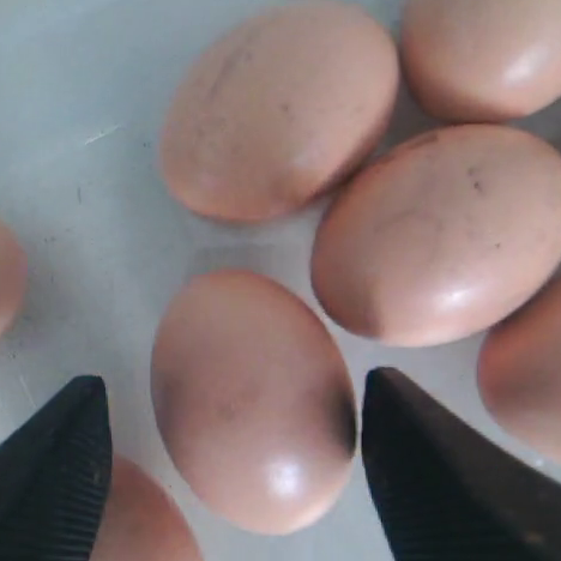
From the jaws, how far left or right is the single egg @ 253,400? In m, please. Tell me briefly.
From here, 0.003 meters to the right.
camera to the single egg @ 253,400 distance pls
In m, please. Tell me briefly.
The camera is 0.107 meters from the single egg @ 253,400.
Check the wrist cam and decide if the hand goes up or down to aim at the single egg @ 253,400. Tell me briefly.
Looks like up.
